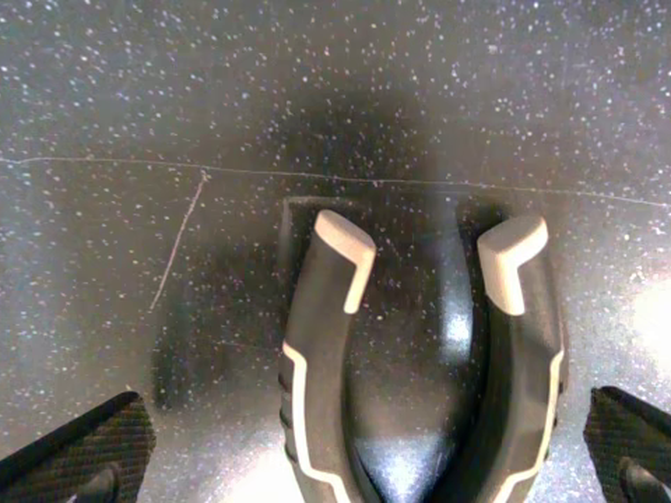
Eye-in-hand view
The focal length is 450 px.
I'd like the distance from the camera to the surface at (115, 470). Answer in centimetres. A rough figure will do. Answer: Roughly 9 centimetres
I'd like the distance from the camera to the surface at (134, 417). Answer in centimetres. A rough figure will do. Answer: Roughly 10 centimetres
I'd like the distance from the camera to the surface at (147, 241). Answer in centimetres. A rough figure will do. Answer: Roughly 10 centimetres
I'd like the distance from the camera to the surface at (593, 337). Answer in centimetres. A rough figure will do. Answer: Roughly 10 centimetres
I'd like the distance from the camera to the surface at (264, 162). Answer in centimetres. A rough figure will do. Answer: Roughly 9 centimetres
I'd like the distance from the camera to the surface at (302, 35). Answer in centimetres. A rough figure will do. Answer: Roughly 9 centimetres
